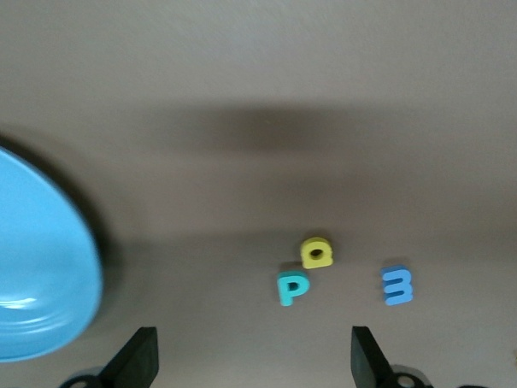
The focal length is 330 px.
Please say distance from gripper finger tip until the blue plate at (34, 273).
20.8 centimeters

